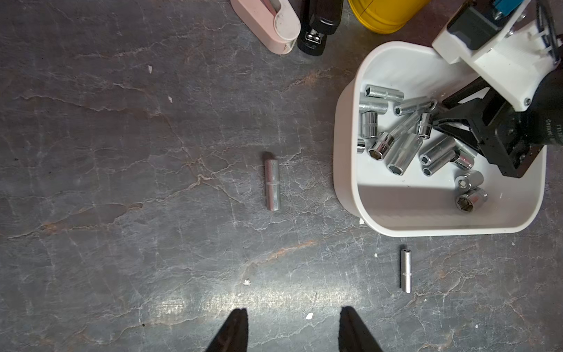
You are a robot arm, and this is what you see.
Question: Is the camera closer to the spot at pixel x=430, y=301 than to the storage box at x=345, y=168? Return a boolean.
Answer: False

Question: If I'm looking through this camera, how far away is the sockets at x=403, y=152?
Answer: I'd estimate 26.4 centimeters.

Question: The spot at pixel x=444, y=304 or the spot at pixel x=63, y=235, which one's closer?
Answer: The spot at pixel x=63, y=235 is nearer the lens.

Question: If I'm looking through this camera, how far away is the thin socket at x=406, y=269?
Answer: That's 27.1 centimeters.

